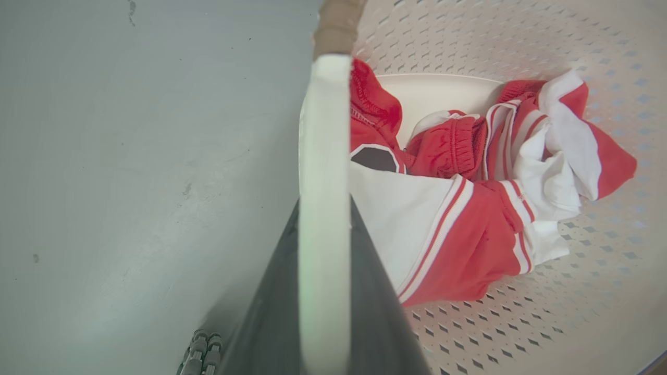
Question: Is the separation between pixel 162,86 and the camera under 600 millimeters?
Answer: yes

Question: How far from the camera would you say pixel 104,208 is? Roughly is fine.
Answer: The z-distance from the camera to pixel 104,208 is 381 millimeters.

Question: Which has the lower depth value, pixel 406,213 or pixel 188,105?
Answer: From the camera's viewpoint, the closer of pixel 406,213 and pixel 188,105 is pixel 406,213.

